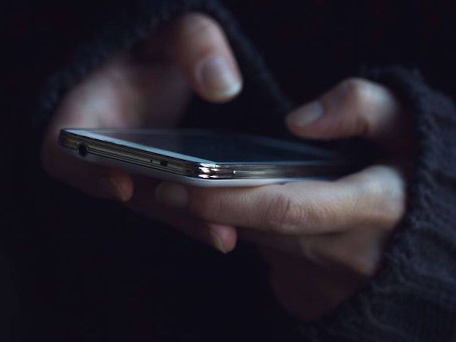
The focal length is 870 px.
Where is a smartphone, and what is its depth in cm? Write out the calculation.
Position in the image: (204, 155)
Edges: (61, 145), (355, 167)
Span in pixels = √((355 - 61)² + (167 - 145)²) = 295 px
Actual span ≈ 13.0 cm
Depth = focal length × actual span / span in pixels = 870 × 13.0 / 295 = 38.3 cm
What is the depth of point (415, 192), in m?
0.42
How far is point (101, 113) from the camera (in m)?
0.48
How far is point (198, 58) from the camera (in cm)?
46.4
